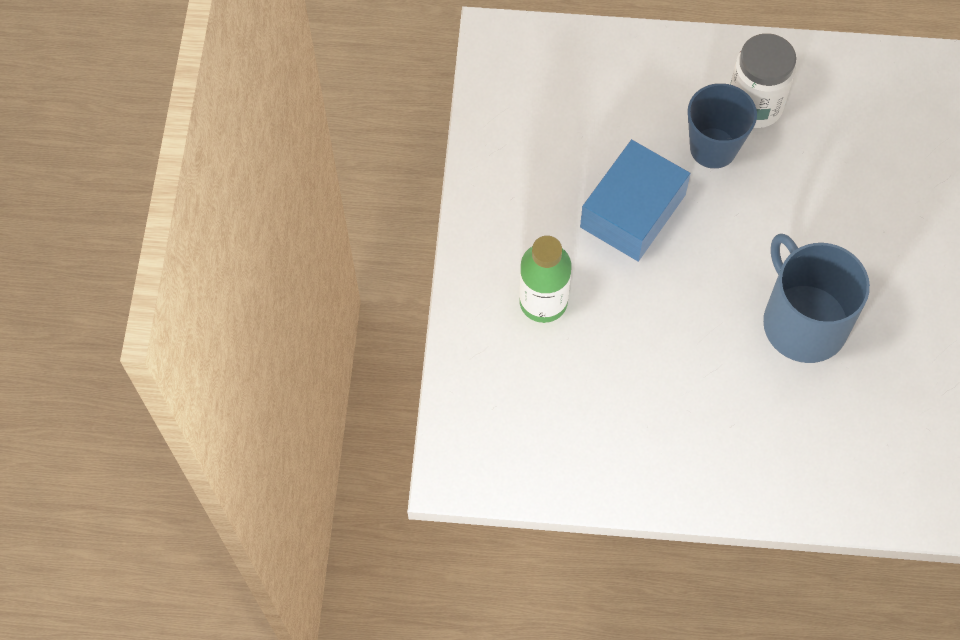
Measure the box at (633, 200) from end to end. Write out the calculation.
Physical span ≈ 10.9 cm
Endpoints: (605, 241), (663, 158)
Apparent span = sqrt((663 - 605)^2 + (241 - 158)^2) = 101 px
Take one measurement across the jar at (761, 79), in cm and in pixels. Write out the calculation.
Physical span ≈ 6.3 cm
Endpoints: (733, 71), (789, 88)
Apparent span = sqrt((789 - 733)^2 + (88 - 71)^2) = 59 px
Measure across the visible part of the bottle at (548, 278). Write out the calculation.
Physical span ≈ 5.0 cm
Endpoints: (520, 276), (569, 281)
Apparent span = sqrt((569 - 520)^2 + (281 - 276)^2) = 49 px
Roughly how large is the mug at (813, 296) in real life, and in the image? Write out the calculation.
Physical span ≈ 12.7 cm
Endpoints: (800, 361), (825, 243)
Apparent span = sqrt((825 - 800)^2 + (361 - 243)^2) = 121 px
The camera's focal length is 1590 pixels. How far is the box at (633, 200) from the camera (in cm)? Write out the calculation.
Depth = focal length * physical span / apparent span = 1590 * 10.9 / 101 = 171.6 cm
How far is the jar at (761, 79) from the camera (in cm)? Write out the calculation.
Depth = focal length * physical span / apparent span = 1590 * 6.3 / 59 = 169.8 cm
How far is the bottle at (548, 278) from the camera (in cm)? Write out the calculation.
Depth = focal length * physical span / apparent span = 1590 * 5.0 / 49 = 162.2 cm
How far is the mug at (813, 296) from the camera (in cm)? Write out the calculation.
Depth = focal length * physical span / apparent span = 1590 * 12.7 / 121 = 166.9 cm
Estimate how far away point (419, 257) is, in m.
2.720
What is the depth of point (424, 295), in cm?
269.1
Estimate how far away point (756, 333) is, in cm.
168.5
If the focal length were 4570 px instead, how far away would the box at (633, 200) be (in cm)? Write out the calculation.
Depth = focal length * physical span / apparent span = 4570 * 10.9 / 101 = 493.2 cm
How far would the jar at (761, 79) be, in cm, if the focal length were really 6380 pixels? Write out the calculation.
Depth = focal length * physical span / apparent span = 6380 * 6.3 / 59 = 681.3 cm
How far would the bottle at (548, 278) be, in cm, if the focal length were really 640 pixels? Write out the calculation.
Depth = focal length * physical span / apparent span = 640 * 5.0 / 49 = 65.3 cm
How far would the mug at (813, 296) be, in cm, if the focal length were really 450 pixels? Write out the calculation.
Depth = focal length * physical span / apparent span = 450 * 12.7 / 121 = 47.2 cm
